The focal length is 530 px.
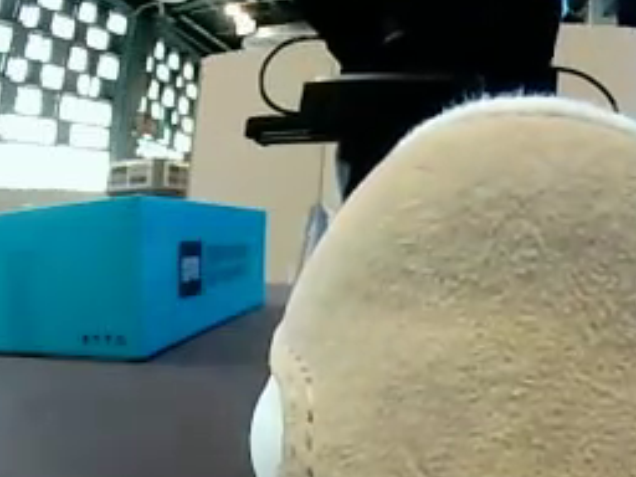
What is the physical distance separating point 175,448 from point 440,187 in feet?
0.78

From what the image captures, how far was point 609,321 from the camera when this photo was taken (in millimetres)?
58

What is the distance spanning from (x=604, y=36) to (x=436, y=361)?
94.45 inches

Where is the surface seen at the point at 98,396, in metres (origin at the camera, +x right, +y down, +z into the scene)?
(-0.163, 0.098, 0.343)

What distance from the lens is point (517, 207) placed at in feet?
0.21

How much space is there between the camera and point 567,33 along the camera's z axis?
202.8 cm

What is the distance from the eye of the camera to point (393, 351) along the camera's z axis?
6.6 cm

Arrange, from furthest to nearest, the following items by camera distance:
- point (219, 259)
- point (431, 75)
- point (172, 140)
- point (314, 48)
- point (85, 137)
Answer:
point (172, 140)
point (85, 137)
point (314, 48)
point (219, 259)
point (431, 75)

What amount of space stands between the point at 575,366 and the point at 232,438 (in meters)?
0.24

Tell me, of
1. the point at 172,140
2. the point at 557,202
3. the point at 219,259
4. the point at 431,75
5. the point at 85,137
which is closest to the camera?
the point at 557,202

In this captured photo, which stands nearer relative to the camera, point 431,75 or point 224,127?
point 431,75

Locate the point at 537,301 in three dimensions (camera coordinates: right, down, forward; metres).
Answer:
(0.027, 0.008, 0.061)

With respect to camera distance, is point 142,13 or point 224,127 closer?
point 224,127

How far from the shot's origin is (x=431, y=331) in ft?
0.21

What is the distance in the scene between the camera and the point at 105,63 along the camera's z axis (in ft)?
19.57

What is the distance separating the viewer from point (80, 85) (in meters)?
5.66

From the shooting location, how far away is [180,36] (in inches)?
250.81

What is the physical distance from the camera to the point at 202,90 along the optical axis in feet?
9.43

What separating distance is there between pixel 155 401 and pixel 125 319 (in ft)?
0.42

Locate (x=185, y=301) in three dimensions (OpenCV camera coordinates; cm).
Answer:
(-13.8, 5.7, 52.7)

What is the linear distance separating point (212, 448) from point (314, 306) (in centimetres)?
21.2

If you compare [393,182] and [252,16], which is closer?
[393,182]

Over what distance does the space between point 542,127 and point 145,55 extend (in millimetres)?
6995
